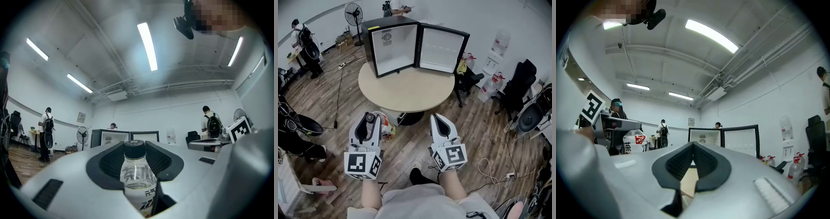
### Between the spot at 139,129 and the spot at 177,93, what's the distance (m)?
2.23 m

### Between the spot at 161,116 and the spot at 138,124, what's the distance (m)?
0.98 m

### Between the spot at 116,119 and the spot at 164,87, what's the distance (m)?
2.57 m

